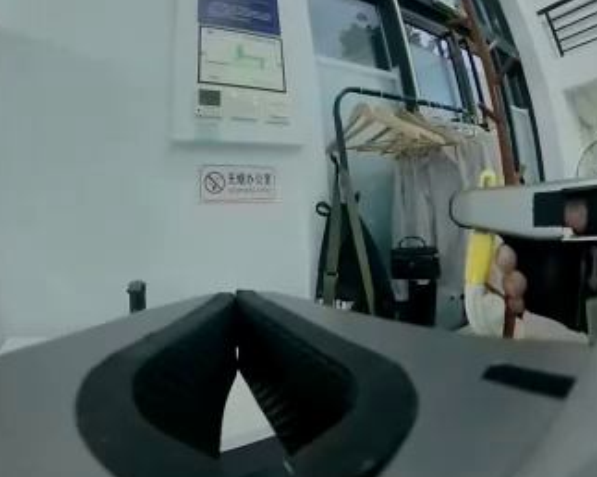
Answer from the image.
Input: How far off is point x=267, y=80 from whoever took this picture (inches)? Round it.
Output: 31
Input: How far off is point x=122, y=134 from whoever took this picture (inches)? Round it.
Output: 25
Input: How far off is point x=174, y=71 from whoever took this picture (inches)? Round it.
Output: 25
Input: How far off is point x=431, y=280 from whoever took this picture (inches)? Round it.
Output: 44
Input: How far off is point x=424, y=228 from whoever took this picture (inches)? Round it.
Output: 53
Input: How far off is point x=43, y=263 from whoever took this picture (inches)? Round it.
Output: 22
